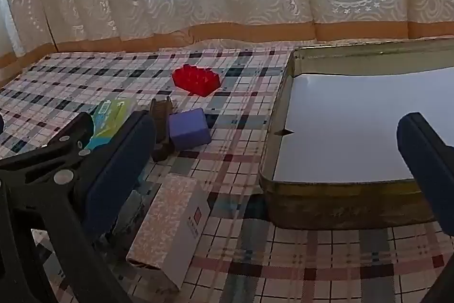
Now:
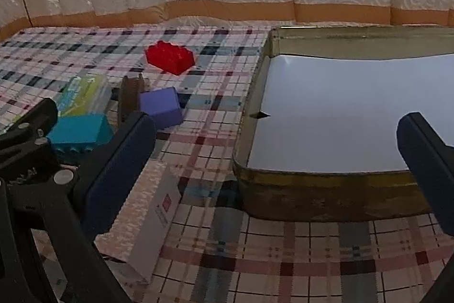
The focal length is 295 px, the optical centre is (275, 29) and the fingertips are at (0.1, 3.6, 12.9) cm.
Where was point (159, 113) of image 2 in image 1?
[187, 133]
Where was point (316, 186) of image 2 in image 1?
[335, 195]
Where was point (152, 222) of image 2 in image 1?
[184, 233]
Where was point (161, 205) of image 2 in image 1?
[192, 217]
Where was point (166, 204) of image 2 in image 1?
[197, 217]
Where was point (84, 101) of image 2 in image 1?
[115, 123]
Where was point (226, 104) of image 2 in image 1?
[252, 123]
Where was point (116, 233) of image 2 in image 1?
[150, 242]
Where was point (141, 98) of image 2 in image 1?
[170, 119]
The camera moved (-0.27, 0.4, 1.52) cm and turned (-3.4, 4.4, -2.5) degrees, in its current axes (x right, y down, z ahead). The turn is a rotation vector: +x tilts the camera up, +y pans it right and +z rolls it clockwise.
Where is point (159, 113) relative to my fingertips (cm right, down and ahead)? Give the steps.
Same point in image 1: (187, 133)
Lens distortion: too large to triangulate
Depth by eye ≈ 24.5 cm
Right of the camera ≈ -10.6 cm
Down from the camera ≈ 7.6 cm
Offset = (right, down, depth) - fingertips = (-10.6, 7.6, 24.5) - (0.1, 3.6, 12.9) = (-10.7, 4.0, 11.6) cm
Between the fingers? no
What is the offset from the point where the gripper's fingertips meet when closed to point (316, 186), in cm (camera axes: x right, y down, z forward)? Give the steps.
Same point in image 1: (335, 195)
Lens distortion: too large to triangulate
Depth by eye ≈ 14.5 cm
Right of the camera ≈ 2.3 cm
Down from the camera ≈ 8.6 cm
Offset = (right, down, depth) - fingertips = (2.3, 8.6, 14.5) - (0.1, 3.6, 12.9) = (2.2, 5.0, 1.6) cm
Between the fingers? no
